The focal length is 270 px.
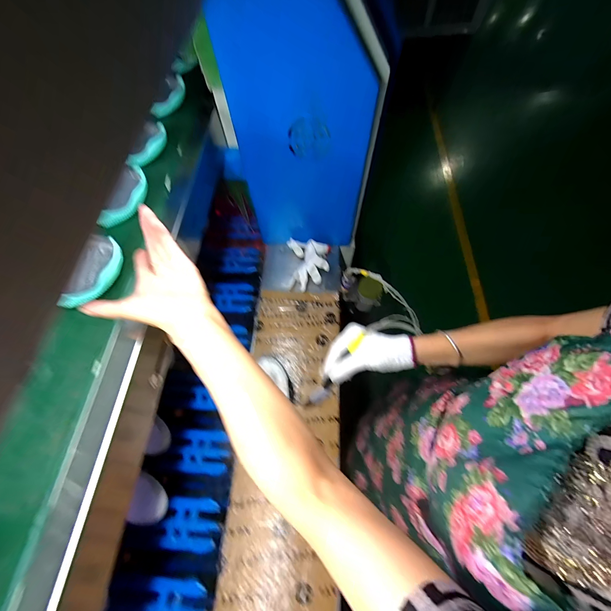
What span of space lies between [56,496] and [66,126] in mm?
442

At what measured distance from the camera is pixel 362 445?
626 millimetres

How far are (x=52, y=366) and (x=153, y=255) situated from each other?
0.612ft

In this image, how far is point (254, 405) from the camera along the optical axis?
0.286 metres

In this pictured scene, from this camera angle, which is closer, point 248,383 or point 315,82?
point 248,383

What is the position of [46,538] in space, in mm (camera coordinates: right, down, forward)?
(-254, 229, 266)

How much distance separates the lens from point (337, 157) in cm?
63.2

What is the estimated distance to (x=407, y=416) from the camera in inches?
18.49

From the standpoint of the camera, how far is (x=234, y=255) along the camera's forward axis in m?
0.910

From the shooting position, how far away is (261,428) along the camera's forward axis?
0.911 ft

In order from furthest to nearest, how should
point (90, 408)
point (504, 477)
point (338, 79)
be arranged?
point (338, 79), point (90, 408), point (504, 477)

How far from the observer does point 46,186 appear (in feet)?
1.256

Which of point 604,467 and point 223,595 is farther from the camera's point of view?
point 223,595

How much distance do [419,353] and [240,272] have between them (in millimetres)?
633

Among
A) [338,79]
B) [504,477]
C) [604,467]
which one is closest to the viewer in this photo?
[604,467]

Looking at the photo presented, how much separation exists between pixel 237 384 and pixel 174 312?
106 mm

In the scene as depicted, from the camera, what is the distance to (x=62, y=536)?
0.862ft

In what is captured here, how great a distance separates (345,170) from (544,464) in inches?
26.15

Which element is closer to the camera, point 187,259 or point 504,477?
point 504,477

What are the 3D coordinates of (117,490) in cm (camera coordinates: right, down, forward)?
(-40.8, 40.0, 58.7)

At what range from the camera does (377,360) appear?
1.415 ft

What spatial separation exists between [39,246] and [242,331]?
1.546ft

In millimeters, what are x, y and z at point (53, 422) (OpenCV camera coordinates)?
(-286, 133, 307)
